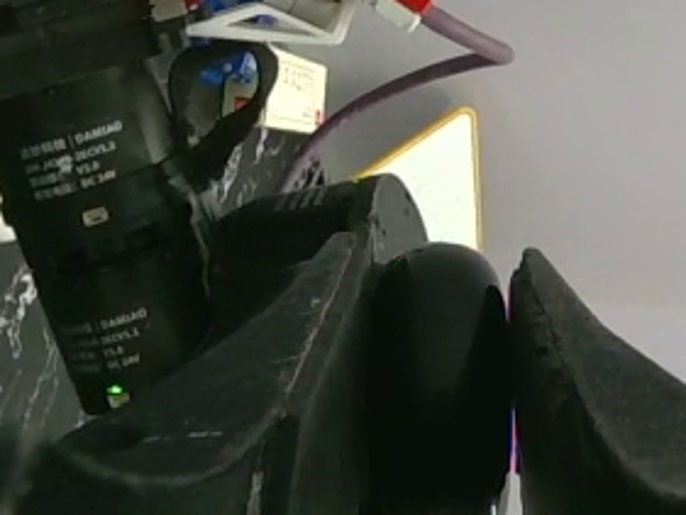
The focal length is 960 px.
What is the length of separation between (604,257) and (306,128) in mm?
403

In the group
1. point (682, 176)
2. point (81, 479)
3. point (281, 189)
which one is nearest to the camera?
point (81, 479)

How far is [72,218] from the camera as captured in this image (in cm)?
29.3

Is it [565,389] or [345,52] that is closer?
[565,389]

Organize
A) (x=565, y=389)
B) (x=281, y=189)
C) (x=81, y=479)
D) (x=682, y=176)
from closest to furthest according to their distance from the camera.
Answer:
1. (x=81, y=479)
2. (x=565, y=389)
3. (x=281, y=189)
4. (x=682, y=176)

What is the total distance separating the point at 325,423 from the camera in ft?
0.324

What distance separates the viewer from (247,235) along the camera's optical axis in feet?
0.960

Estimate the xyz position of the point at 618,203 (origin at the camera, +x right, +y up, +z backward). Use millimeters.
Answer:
(265, 51, -899)

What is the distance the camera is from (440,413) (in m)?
0.129

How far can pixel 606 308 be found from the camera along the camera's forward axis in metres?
1.059

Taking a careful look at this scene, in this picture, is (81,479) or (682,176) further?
(682,176)

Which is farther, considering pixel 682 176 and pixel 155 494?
pixel 682 176

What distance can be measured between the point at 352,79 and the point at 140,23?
0.575 meters

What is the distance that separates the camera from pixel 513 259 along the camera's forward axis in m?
1.034

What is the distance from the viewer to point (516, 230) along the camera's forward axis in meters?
0.992

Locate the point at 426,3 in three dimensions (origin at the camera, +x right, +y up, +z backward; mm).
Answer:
(26, 80, -294)

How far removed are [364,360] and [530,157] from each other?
30.14 inches

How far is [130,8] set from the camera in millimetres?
270

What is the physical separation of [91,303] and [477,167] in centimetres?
62.4

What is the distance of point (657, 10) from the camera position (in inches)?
26.79

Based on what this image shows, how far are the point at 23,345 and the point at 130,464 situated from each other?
0.438 metres

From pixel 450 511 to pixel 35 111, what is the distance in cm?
19.8

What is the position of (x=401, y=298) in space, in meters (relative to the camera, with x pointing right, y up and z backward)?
(0.008, -0.006, -0.136)
